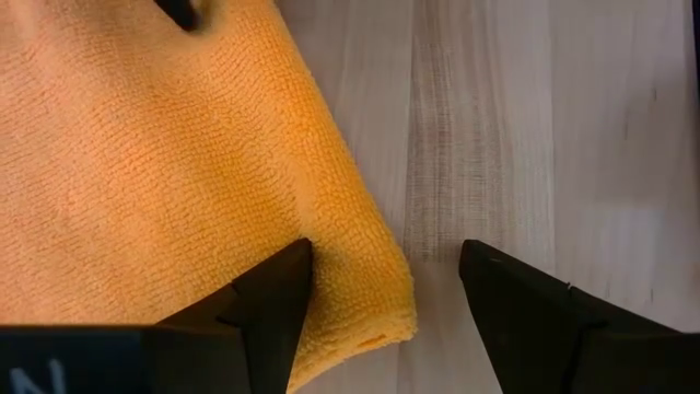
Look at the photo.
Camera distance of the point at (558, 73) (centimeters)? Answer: 11.2 cm.
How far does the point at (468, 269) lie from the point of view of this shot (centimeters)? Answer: 9.9 cm.
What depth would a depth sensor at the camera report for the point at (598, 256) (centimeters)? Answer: 10.4 cm.
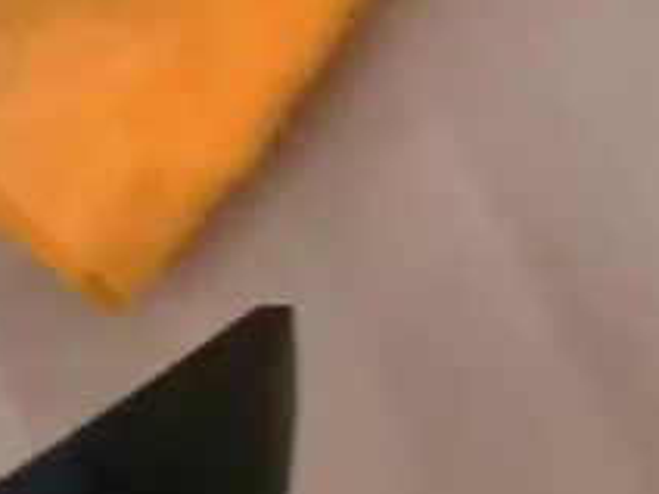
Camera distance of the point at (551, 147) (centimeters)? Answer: 25.8 cm.
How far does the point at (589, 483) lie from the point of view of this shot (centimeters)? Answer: 25.2 cm.
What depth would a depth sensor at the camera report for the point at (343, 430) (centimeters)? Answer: 26.6 cm.
